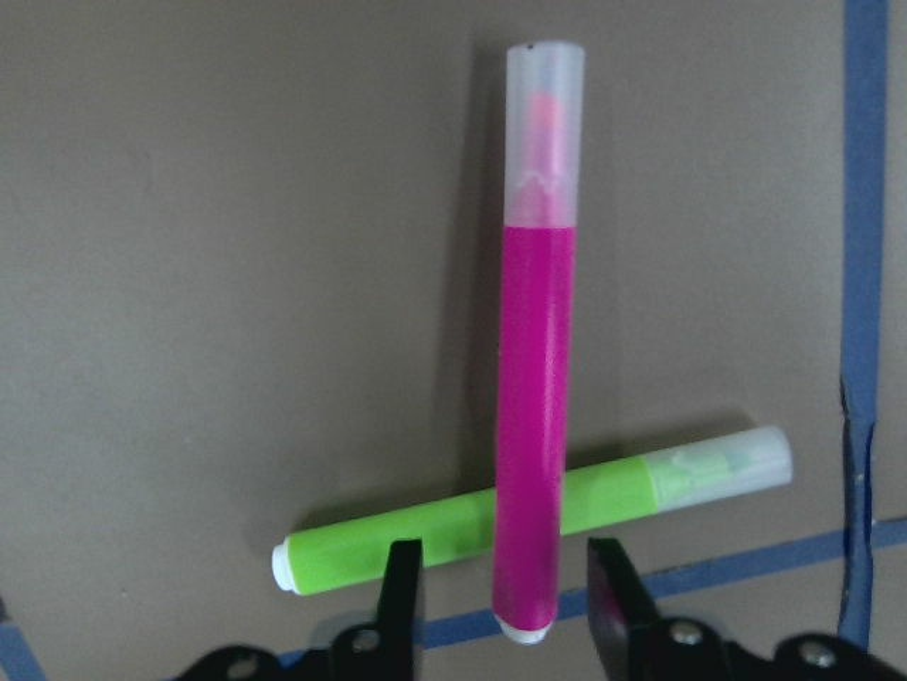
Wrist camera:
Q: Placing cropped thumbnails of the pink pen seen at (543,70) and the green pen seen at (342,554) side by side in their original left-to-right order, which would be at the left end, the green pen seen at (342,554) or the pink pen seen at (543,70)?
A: The green pen.
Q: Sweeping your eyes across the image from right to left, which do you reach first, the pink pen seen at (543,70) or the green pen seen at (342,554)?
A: The pink pen.
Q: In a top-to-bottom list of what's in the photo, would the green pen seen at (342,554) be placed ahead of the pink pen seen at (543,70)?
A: No.
